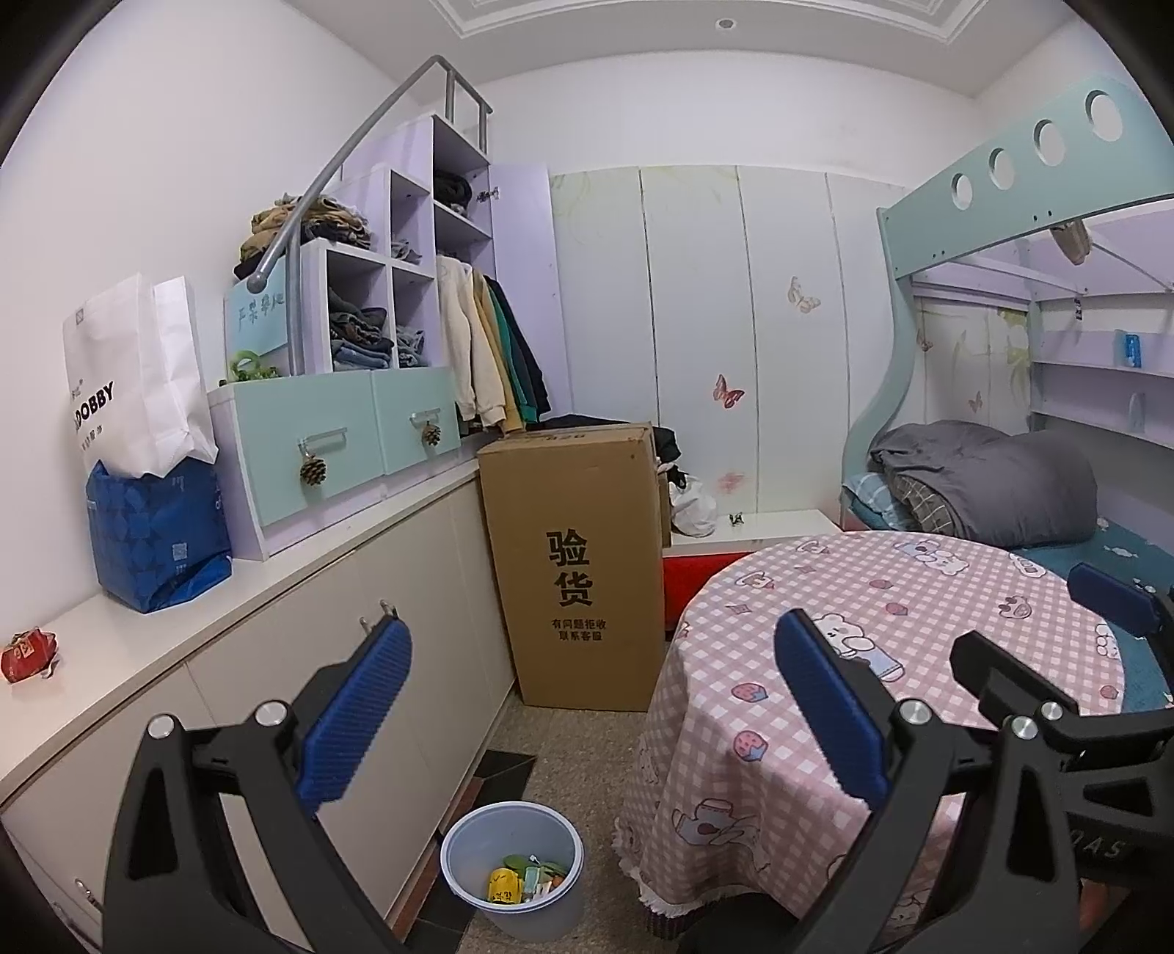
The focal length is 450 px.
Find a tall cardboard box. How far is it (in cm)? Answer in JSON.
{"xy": [572, 501], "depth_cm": 112.0}
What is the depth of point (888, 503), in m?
1.37
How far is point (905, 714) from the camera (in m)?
0.06
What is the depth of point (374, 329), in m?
0.90
